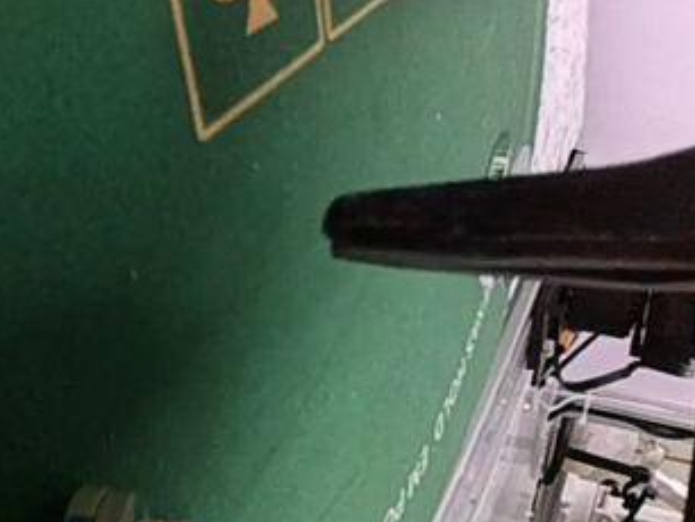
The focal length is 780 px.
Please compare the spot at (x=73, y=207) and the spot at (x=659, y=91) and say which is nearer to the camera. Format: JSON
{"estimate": "spot at (x=73, y=207)"}
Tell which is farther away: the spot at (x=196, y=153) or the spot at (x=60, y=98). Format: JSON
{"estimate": "spot at (x=196, y=153)"}
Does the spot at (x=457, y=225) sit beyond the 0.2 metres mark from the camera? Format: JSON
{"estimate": false}
